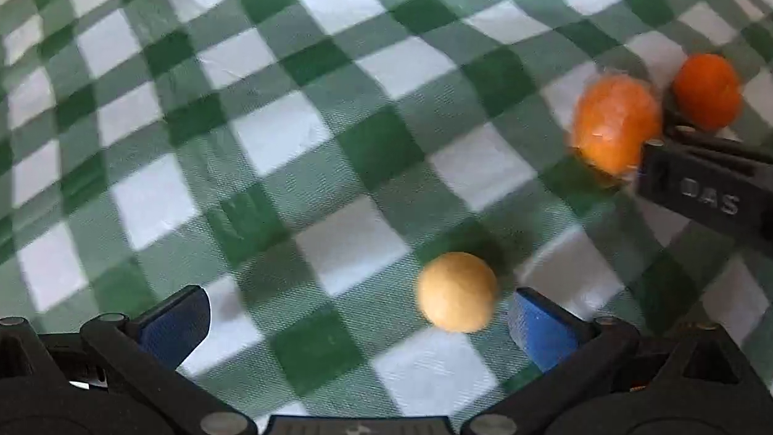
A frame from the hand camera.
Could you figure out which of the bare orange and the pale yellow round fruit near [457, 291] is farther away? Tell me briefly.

The bare orange is further away.

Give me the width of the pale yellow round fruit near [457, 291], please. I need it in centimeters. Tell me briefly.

2.8 centimeters wide.

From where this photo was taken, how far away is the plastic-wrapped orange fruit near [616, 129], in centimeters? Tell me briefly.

The camera is 15.5 centimeters from the plastic-wrapped orange fruit near [616, 129].

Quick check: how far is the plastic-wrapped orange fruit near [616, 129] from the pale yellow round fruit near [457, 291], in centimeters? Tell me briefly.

They're about 8.7 centimeters apart.

